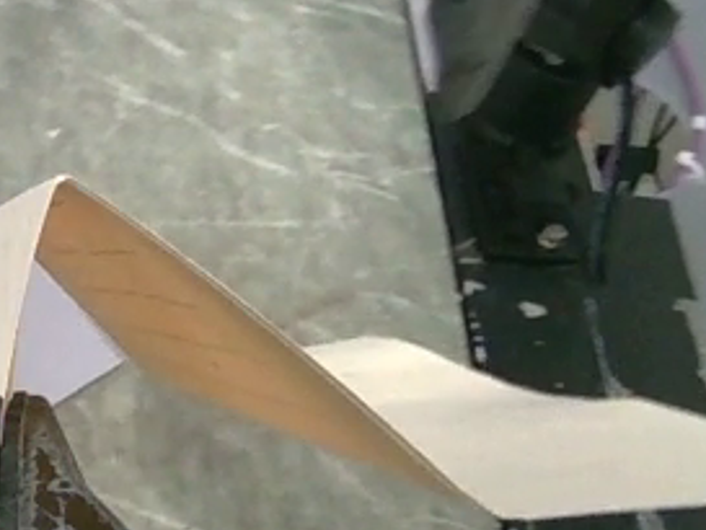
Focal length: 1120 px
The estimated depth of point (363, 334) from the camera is 58 centimeters.
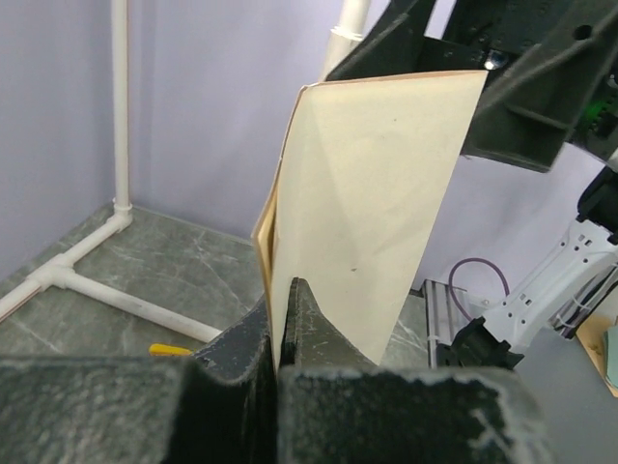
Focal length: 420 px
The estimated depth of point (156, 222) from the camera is 87 centimeters.
